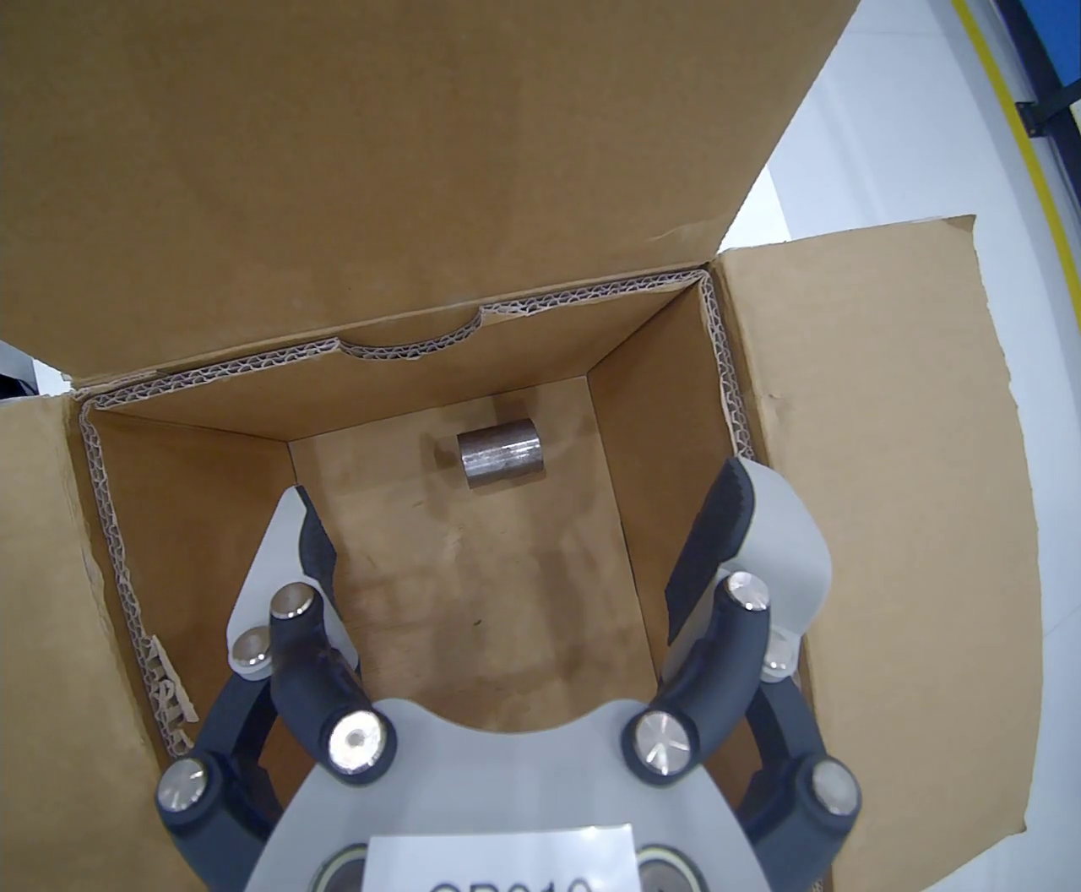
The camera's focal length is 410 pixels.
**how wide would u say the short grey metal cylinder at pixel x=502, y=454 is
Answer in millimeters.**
37 mm

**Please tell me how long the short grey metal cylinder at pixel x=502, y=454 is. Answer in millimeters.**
52 mm

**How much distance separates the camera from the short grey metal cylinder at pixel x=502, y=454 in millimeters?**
262 mm

